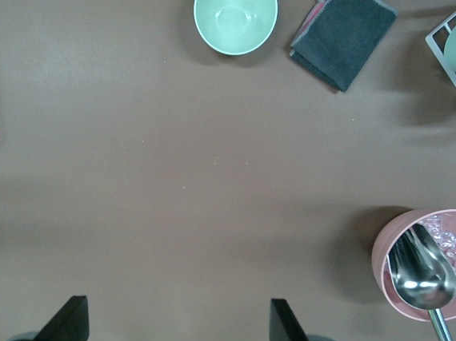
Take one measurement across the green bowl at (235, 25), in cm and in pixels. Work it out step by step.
Real size ≈ 11.3 cm
Opposite edges: (197, 27), (274, 27)
Size in the image = 274 - 197 = 77 px
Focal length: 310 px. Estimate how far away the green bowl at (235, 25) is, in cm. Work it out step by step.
Distance = focal length · real size / size in the image = 310 · 11.3 / 77 = 45.5 cm
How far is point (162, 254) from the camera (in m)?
0.580
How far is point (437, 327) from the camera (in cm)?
50.7
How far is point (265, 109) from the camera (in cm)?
52.0
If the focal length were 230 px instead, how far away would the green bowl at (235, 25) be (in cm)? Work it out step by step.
Distance = focal length · real size / size in the image = 230 · 11.3 / 77 = 33.8 cm
